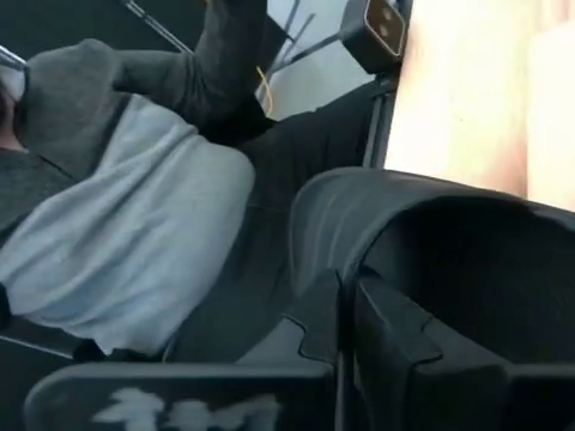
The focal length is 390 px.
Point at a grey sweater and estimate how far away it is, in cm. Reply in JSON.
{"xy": [95, 220], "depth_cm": 51.9}
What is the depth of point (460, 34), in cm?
27.8
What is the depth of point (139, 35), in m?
1.792
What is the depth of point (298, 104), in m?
1.939
